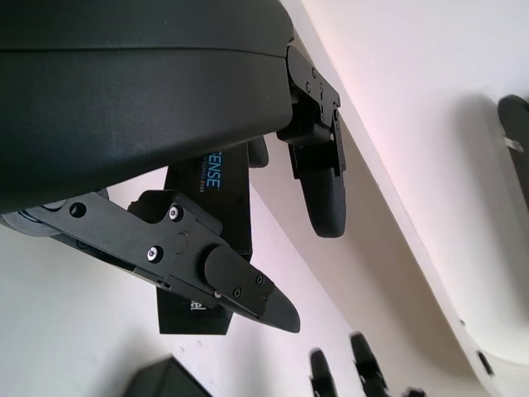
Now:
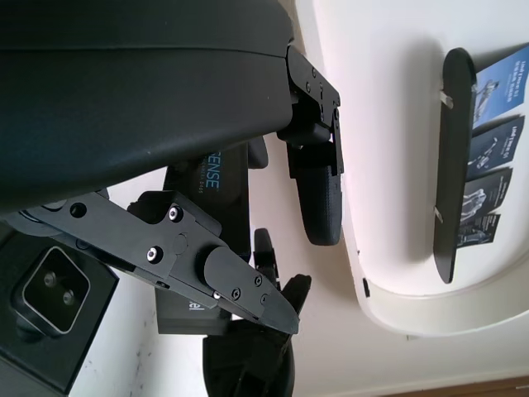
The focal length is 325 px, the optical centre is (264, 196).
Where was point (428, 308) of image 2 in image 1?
out of view
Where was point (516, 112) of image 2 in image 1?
out of view
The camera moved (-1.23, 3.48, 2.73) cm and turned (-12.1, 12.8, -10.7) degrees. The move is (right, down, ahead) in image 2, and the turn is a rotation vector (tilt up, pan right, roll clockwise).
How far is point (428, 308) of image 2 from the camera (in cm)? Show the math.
Same point in image 1: out of view, so can't triangulate
Estimated depth ≈ 98.0 cm
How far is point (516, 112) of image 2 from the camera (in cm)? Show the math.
Same point in image 1: out of view, so can't triangulate
Estimated depth ≈ 67.7 cm
